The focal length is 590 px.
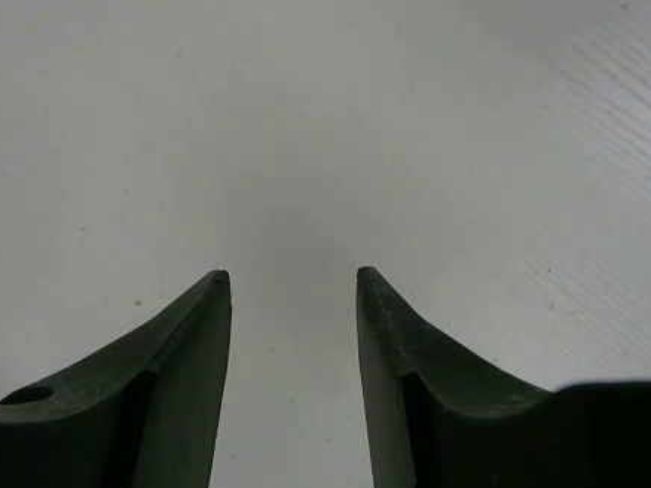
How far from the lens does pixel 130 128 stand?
399 millimetres

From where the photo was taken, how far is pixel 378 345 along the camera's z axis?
0.099 metres

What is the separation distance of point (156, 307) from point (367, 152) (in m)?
0.185

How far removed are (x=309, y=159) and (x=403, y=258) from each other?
8.1 centimetres

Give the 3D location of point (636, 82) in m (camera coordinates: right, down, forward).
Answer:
(0.155, -0.080, 0.289)

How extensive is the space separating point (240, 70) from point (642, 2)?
22.6 cm

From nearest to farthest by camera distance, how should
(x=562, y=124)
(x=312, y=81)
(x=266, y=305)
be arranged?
(x=562, y=124), (x=312, y=81), (x=266, y=305)

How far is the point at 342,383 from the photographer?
0.367 meters

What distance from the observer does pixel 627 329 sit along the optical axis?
306mm

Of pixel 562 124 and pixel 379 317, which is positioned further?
pixel 562 124

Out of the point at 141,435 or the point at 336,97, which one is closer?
the point at 141,435

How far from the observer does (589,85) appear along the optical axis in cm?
29.7

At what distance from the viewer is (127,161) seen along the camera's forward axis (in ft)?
1.325

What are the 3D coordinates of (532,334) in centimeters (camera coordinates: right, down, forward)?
(11.2, 4.8, 32.3)

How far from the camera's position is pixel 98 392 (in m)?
0.076

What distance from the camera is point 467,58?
1.036 feet

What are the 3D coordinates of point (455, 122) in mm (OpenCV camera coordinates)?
(72, -67, 322)

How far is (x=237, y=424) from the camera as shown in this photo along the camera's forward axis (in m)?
0.398

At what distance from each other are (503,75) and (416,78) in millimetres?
47

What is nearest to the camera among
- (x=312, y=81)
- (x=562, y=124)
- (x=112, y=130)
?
(x=562, y=124)

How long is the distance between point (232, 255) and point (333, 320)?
7.9 cm

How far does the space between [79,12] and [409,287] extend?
11.77 inches

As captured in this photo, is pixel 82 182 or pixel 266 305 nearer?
pixel 266 305
